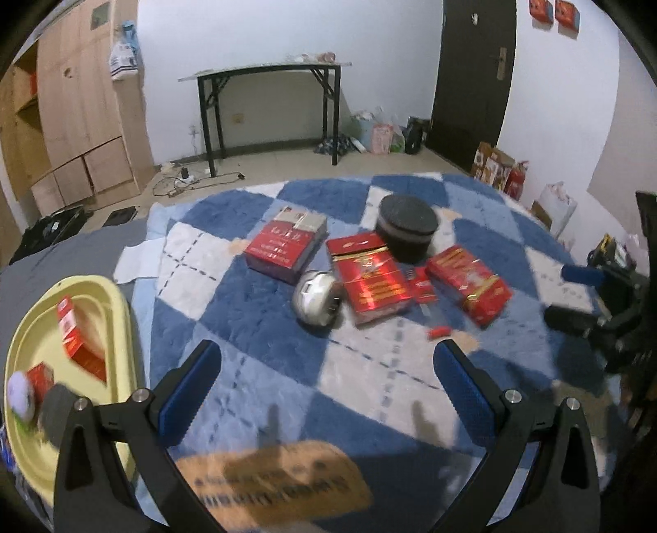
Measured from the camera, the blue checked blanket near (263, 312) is 23.1 cm away.
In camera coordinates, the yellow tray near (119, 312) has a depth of 18.2 cm.
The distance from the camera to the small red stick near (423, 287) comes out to 24.0 cm.
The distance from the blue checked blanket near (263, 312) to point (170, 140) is 207.0 cm.
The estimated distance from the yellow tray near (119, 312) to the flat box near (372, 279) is 24.8 cm.
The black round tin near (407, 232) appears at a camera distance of 24.6 cm.
